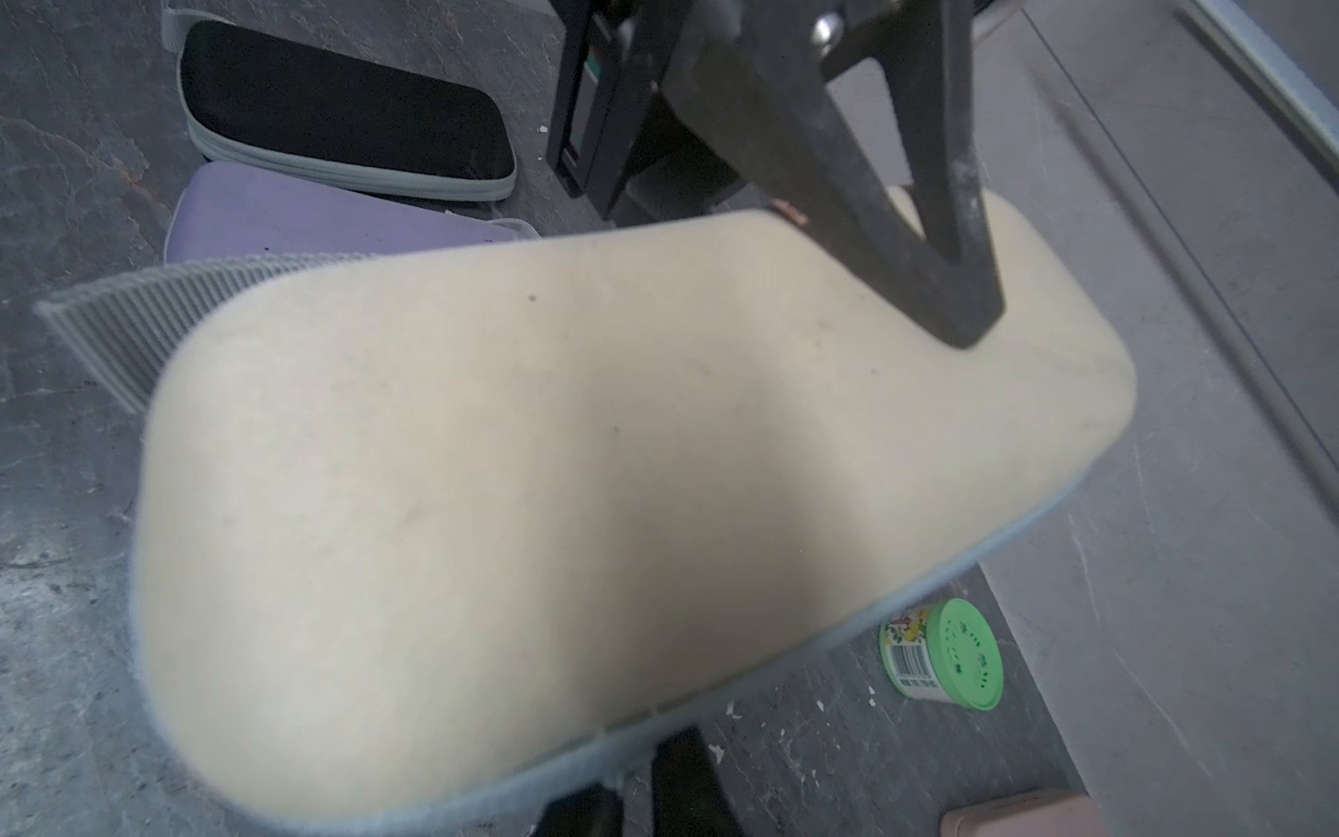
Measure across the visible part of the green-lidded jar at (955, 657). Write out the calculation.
Real span ≈ 8.2 cm
Edges: (888, 675), (998, 646)
Apparent span = √((998 - 888)² + (675 - 646)²) = 114 px
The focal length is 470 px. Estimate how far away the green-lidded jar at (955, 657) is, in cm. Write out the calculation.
Depth = focal length × real span / apparent span = 470 × 8.2 / 114 = 33.8 cm
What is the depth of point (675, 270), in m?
0.089
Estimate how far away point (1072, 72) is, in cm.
38.3
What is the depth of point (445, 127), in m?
0.302
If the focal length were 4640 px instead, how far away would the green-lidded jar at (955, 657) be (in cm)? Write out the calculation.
Depth = focal length × real span / apparent span = 4640 × 8.2 / 114 = 333.8 cm
